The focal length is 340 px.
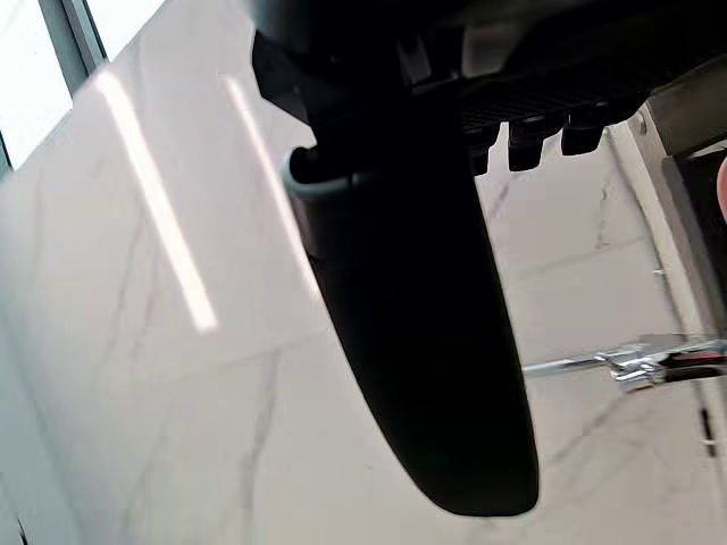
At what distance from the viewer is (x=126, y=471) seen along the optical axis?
0.809 metres

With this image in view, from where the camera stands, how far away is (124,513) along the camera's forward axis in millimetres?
830

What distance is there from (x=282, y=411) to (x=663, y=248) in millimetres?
609

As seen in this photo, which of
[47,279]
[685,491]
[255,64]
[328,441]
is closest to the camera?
[255,64]

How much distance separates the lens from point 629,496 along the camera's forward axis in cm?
42.5

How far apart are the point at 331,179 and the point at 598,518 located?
59.1 cm

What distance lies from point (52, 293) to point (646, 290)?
117.7cm

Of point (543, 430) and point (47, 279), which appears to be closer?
point (543, 430)

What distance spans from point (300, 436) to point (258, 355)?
0.165m

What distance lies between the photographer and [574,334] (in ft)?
1.321

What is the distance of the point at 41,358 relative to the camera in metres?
0.880

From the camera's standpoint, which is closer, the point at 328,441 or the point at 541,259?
the point at 541,259

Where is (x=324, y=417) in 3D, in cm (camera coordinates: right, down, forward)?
(-8.2, 24.7, 60.4)

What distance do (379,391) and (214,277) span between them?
26.03 inches

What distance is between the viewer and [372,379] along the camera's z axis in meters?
0.065

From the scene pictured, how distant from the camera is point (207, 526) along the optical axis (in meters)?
0.735

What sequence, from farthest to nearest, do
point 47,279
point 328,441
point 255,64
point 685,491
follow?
point 47,279, point 328,441, point 685,491, point 255,64

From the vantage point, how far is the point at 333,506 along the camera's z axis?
612mm

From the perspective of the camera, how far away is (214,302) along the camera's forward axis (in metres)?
0.660

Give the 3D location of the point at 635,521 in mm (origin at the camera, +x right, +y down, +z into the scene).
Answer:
(334, 310, 426)

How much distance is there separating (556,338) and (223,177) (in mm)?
597

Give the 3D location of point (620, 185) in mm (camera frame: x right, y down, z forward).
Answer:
(265, -97, 363)

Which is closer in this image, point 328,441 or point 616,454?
point 616,454
